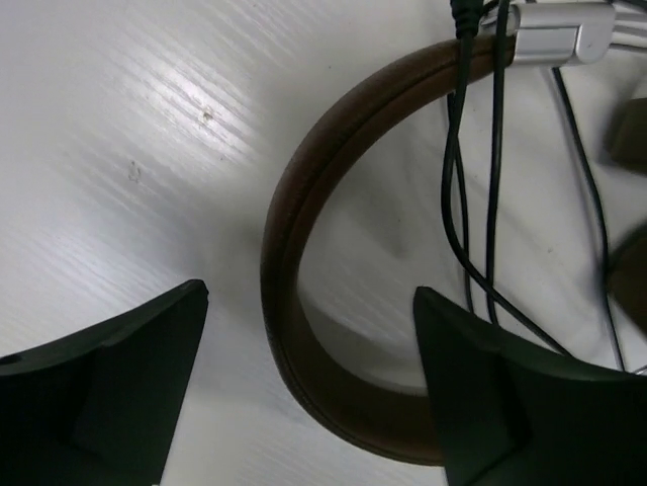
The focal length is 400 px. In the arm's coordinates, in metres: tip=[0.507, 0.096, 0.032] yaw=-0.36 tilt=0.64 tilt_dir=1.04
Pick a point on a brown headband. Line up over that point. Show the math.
Brown headband: at (288, 305)
Going straight down, the gripper lands at: (304, 279)
Gap right in the picture ≈ -0.007 m
Gap up in the picture ≈ 0.005 m (as if seen from straight overhead; perspective puts the point's pixel below the landing spot)
Picture right, in the arm's axes = (cos(yaw), sin(yaw)) = (cos(-0.36), sin(-0.36)) = (0.936, -0.352)
Picture up, in the arm's axes = (-sin(yaw), cos(yaw)) = (0.352, 0.936)
Move = gap right * picture right + gap up * picture up = -0.007 * (0.936, -0.352) + 0.005 * (0.352, 0.936) = (-0.005, 0.007) m
Target = tip + move = (0.507, 0.096) + (-0.005, 0.007) = (0.502, 0.103) m
Length of the move = sqrt((-0.005)^2 + 0.007^2) = 0.009 m
Lined up to begin with (within 0.02 m)? 0.009 < 0.02, so yes
